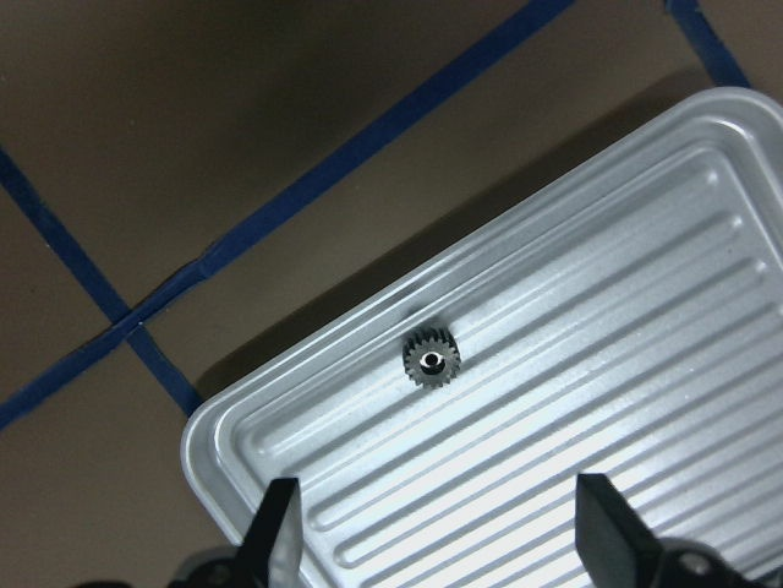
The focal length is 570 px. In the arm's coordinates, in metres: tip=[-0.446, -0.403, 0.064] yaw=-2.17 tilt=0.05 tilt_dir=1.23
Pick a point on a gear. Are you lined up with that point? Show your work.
Gear: at (431, 354)
Where the gripper would land: (431, 415)
Offset right in the picture: about 0.000 m
Offset up in the picture: about 0.028 m
Picture right, in the arm's axes = (cos(yaw), sin(yaw)) = (cos(-2.17), sin(-2.17)) = (-0.564, -0.826)
Picture up, in the arm's axes = (-sin(yaw), cos(yaw)) = (0.826, -0.564)
Move = offset right * picture right + offset up * picture up = 0.000 * (-0.564, -0.826) + 0.028 * (0.826, -0.564) = (0.023, -0.016) m
Target = tip + move = (-0.446, -0.403) + (0.023, -0.016) = (-0.423, -0.419) m
Length of the move = sqrt(0.023^2 + (-0.016)^2) = 0.028 m
Lined up (within 0.02 m)? 0.028 >= 0.02, so no
